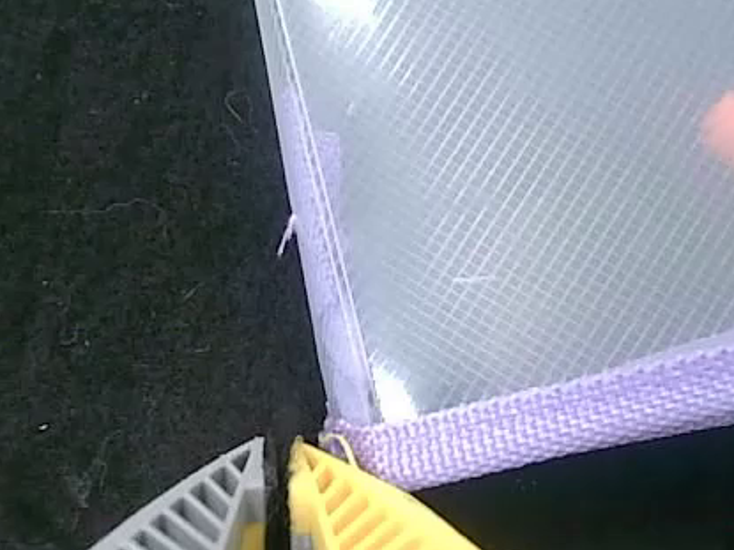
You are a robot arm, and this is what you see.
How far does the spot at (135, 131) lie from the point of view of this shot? approx. 146 millimetres
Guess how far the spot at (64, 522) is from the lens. approx. 134 millimetres
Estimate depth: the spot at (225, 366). approx. 139 millimetres
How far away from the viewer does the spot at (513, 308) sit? approx. 137 millimetres
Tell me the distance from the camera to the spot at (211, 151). approx. 146 millimetres
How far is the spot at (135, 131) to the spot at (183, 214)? approx. 18 millimetres
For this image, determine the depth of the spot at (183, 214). approx. 143 millimetres
